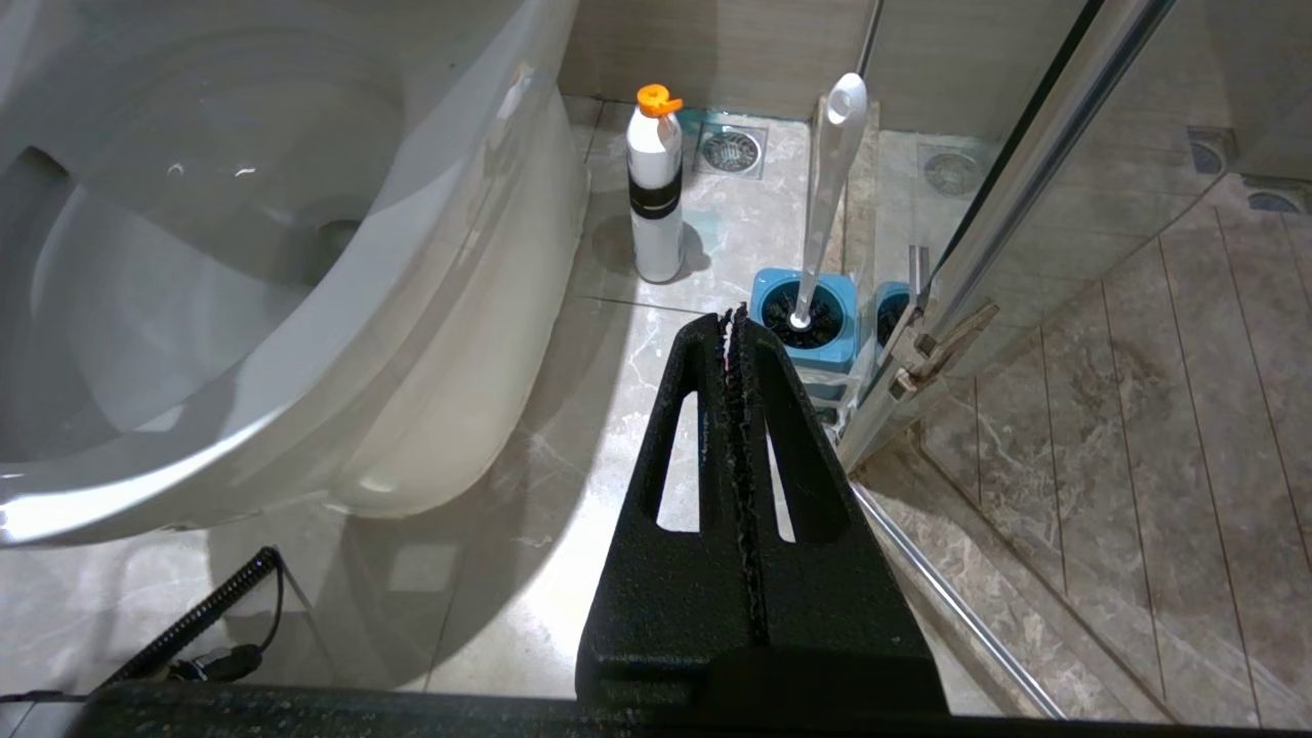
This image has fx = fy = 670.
1. If the floor drain and the white cleaner bottle at column 653, row 134 swapped places, would the floor drain look bigger to the camera afterward?
yes
2. Pushing the toilet bowl at column 293, row 177 rightward: does that bring it nearer the image centre?
yes
3. Is less or more of the toilet bowl at column 293, row 177 found on the photo's right half than on its left half?
less
